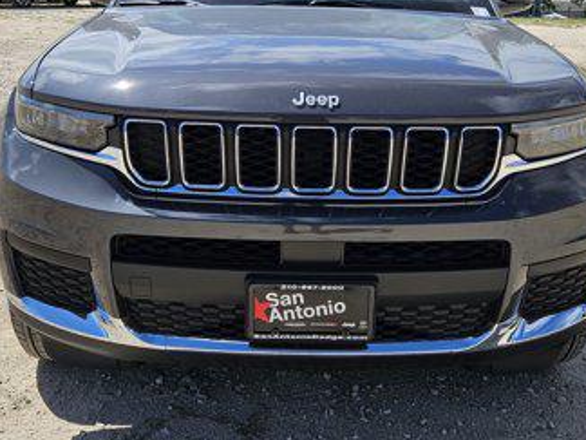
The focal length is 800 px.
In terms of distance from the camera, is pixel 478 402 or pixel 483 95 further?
pixel 478 402

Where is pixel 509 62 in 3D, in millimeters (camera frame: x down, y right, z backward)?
(-485, 668, -2429)

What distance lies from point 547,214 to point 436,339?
453mm

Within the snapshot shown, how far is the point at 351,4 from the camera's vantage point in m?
3.17

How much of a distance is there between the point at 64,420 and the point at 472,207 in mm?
1514

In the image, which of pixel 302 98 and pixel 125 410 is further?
pixel 125 410

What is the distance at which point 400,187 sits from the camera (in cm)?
213

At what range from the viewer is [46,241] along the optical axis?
2.21 meters

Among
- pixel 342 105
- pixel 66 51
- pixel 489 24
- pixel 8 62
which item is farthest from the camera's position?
pixel 8 62

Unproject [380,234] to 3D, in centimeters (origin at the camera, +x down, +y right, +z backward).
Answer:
(4, 23, -207)

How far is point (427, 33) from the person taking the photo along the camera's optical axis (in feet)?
8.82

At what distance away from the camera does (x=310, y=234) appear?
6.77 feet

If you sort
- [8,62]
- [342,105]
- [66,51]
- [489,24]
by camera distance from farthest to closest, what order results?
[8,62] > [489,24] > [66,51] > [342,105]

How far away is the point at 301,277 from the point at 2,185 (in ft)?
2.97

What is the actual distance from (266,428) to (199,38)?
4.15 feet

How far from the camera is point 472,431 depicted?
267cm

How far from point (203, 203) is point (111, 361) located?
0.59 metres

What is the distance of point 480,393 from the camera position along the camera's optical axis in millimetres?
2870

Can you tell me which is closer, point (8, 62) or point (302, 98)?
point (302, 98)

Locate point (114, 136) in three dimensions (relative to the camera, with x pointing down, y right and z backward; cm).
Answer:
(-23, -48, -216)

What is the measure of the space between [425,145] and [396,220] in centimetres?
22

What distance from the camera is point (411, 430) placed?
267 centimetres

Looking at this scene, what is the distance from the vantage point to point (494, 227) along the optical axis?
83.0 inches
